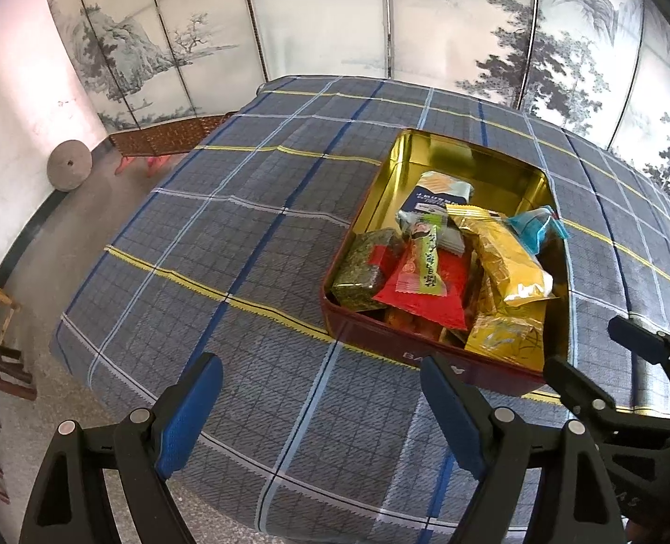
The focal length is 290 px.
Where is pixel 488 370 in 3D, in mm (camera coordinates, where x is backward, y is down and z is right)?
(-152, 60, 96)

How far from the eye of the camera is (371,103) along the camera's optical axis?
43.9cm

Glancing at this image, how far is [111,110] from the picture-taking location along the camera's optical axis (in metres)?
1.219

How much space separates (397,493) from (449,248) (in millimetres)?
178

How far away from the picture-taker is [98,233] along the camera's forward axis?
1284 millimetres

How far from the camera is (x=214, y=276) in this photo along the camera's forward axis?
24.8 cm

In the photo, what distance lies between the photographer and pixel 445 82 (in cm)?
82.0

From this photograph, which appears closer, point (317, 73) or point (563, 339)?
point (563, 339)

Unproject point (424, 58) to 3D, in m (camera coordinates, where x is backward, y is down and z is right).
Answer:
(-0.776, -0.756, 0.326)

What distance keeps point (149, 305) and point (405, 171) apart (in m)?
0.309

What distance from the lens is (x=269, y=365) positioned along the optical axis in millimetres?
199

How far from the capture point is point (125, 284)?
0.820ft

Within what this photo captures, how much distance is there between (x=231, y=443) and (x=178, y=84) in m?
1.564

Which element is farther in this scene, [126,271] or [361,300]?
[126,271]

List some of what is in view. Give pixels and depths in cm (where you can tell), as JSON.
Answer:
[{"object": "red tin", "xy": [416, 358]}, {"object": "green-and-red bar", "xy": [425, 265], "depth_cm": 17.8}, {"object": "blue wrapper", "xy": [537, 232], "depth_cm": 19.1}, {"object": "plaid tablecloth", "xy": [239, 251], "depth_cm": 26.3}, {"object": "red packet", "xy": [436, 309], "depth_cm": 16.7}, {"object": "green packet", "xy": [362, 272], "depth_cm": 19.7}]

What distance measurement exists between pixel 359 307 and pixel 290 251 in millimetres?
89

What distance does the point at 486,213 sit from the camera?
21.2 cm

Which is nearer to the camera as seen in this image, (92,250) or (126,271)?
(126,271)
